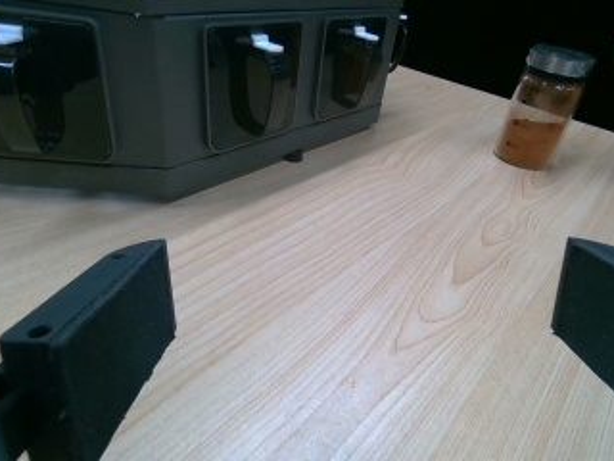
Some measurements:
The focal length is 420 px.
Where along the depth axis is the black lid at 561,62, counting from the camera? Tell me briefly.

394 millimeters, roughly.

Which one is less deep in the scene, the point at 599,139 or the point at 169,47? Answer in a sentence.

The closer one is the point at 169,47.

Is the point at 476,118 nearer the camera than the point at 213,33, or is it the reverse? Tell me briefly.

Looks like the point at 213,33.

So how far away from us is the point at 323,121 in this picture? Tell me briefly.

Estimated at 429 millimeters.

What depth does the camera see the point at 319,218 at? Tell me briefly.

339 millimeters, roughly.

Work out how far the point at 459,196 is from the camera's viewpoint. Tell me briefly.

390 millimeters from the camera.

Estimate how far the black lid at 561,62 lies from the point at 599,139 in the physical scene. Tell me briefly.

roughly 265 millimeters

